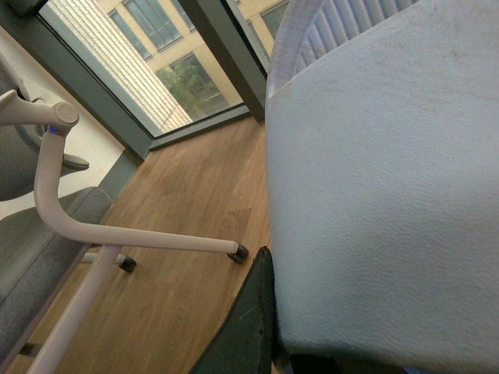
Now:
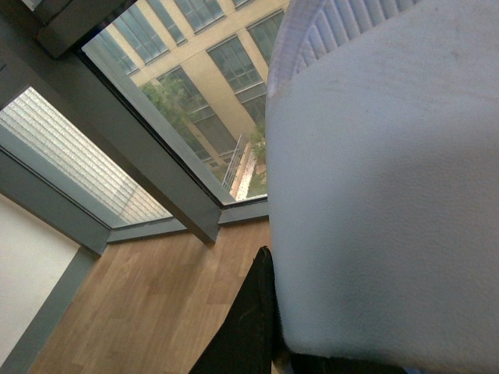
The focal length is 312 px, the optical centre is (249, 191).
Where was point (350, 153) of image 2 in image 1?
moved
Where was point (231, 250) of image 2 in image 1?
hidden
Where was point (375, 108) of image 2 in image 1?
moved
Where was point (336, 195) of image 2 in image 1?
moved
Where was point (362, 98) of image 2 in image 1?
moved
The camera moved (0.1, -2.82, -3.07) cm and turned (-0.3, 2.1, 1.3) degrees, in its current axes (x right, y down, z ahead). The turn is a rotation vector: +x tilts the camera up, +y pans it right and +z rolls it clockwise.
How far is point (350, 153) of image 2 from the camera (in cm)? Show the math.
Same point in image 1: it moved, so can't triangulate
Depth ≈ 6.8 cm
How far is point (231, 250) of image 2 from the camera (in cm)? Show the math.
Same point in image 1: hidden, so can't triangulate
Depth ≈ 107.8 cm
